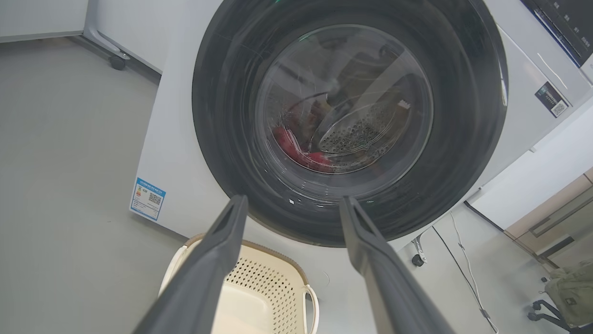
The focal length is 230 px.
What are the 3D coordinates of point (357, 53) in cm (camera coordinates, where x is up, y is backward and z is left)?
(16.9, -34.4, -9.0)

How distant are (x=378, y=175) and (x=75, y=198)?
61.4 centimetres

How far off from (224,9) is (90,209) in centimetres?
48.4

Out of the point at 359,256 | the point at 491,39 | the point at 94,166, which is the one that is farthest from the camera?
the point at 94,166

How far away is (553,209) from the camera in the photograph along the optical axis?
2731 mm

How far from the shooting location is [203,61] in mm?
311

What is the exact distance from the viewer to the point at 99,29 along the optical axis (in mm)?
852

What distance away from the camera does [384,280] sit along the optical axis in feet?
0.204

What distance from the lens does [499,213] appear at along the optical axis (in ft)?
9.442

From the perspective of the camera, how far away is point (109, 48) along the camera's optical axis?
2.792 ft

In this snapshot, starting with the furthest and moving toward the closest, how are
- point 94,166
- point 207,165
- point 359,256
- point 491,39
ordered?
point 94,166 > point 207,165 > point 491,39 > point 359,256

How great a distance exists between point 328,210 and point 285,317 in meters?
0.248

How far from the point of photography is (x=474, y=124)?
0.323 meters

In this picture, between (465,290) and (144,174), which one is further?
(465,290)

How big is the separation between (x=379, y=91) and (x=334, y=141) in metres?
0.118

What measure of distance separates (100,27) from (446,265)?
199.3 cm

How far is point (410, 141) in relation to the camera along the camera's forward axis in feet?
1.278

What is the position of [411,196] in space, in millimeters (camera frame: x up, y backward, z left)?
(-49, -388, -190)

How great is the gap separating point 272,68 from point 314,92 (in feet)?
0.274

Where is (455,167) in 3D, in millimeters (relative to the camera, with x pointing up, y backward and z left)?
(-2, -354, -242)

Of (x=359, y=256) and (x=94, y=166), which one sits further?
(x=94, y=166)

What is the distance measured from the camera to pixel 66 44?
2.648 ft

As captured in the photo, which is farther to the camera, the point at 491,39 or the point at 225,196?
the point at 225,196
